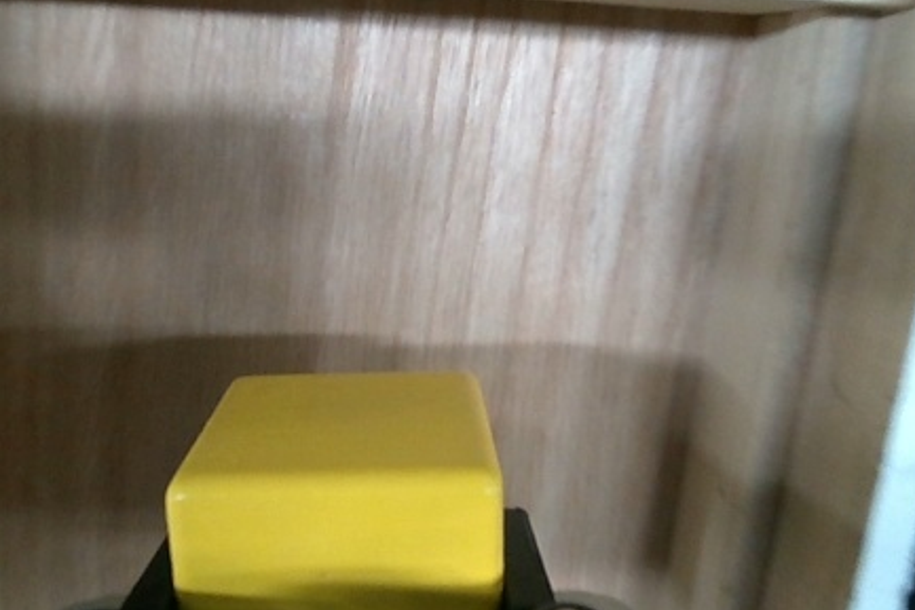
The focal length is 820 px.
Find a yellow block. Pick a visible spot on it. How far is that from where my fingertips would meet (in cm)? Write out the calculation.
Where the fingertips would meet: pixel (353, 547), depth ≈ 16.4 cm
Yellow block: pixel (334, 541), depth ≈ 11.9 cm
Ahead = object depth − fingertip depth = 11.9 − 16.4 = -4.5 cm
Right of the fingertips ≈ 0.0 cm
Down from the fingertips ≈ -1.7 cm
Distance = √(ahead² + right² + down²) = √((-4.5)² + 0.0² + (-1.7)²) = 4.8 cm
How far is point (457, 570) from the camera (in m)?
0.120
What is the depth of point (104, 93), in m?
0.185
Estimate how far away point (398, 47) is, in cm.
18.1
